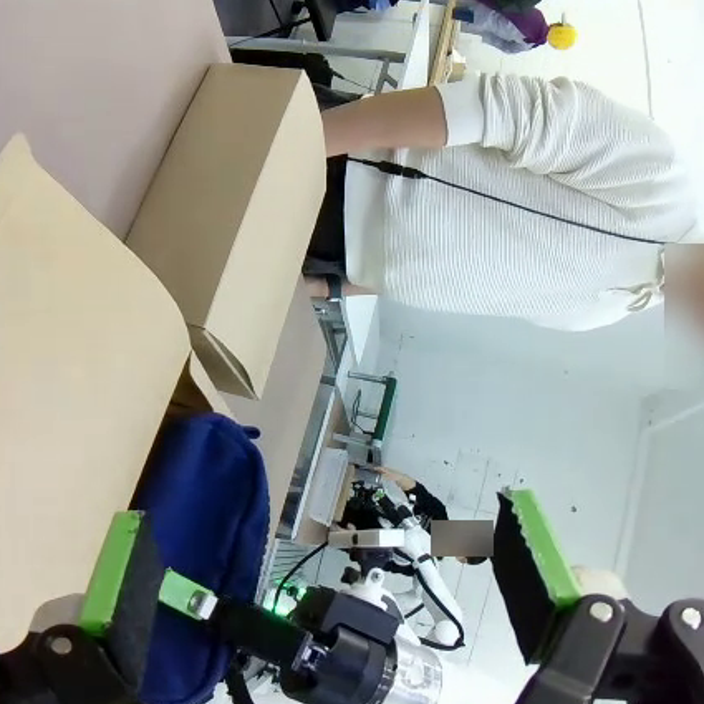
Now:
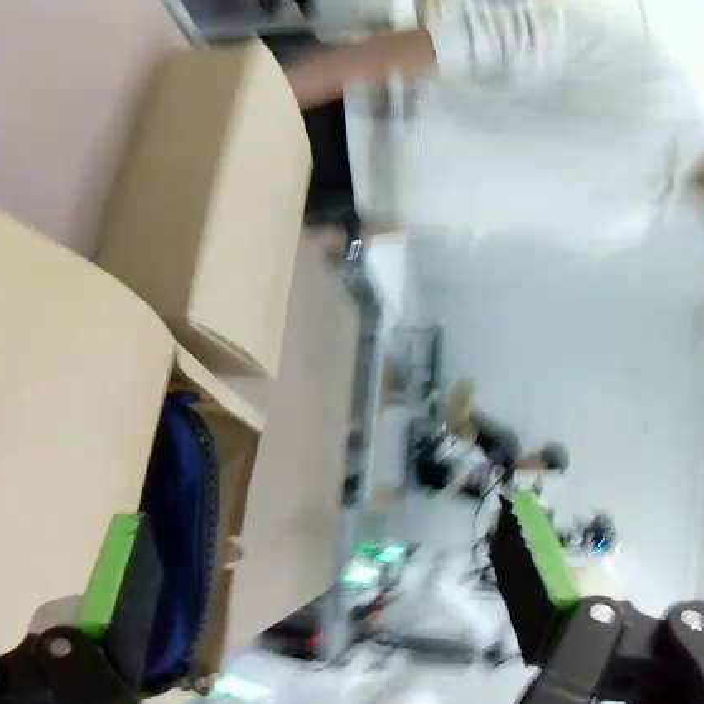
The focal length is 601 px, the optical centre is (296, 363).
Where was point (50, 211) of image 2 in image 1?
[91, 200]
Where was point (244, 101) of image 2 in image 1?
[285, 135]
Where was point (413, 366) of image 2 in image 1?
[358, 414]
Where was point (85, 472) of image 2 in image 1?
[97, 456]
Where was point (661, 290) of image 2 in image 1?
[612, 377]
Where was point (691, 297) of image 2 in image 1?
[641, 388]
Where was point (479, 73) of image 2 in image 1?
[489, 145]
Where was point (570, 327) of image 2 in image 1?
[518, 399]
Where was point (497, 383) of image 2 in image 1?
[438, 443]
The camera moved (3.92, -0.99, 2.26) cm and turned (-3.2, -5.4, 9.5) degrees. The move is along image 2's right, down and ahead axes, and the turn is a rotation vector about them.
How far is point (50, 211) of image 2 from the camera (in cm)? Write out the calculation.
In image 1: (91, 200)
Lens distortion: too large to triangulate
Depth ≈ 35.2 cm
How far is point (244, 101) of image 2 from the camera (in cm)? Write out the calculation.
In image 1: (285, 135)
Lens distortion: too large to triangulate
Depth ≈ 41.1 cm
